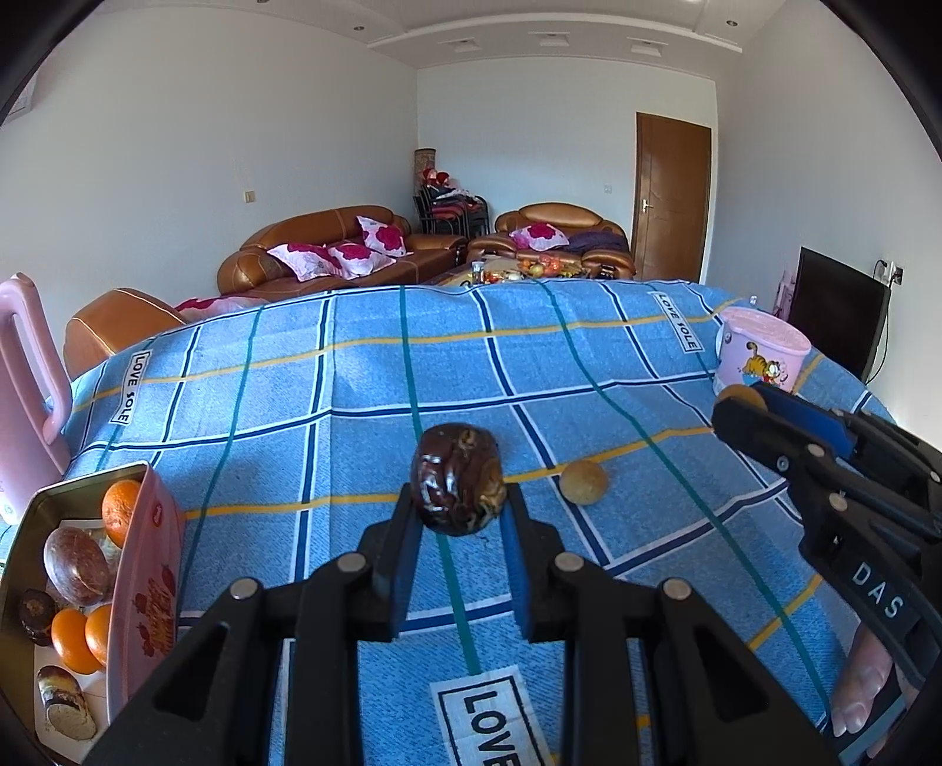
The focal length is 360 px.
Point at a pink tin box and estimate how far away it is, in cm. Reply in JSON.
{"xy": [757, 347], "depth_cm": 22.8}
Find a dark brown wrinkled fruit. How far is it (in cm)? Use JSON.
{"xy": [456, 477], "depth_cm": 10.3}
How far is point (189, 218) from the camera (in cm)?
158.5
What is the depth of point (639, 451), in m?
0.227
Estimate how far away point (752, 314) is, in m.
0.264
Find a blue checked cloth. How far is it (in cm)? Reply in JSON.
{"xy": [279, 421], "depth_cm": 25.5}
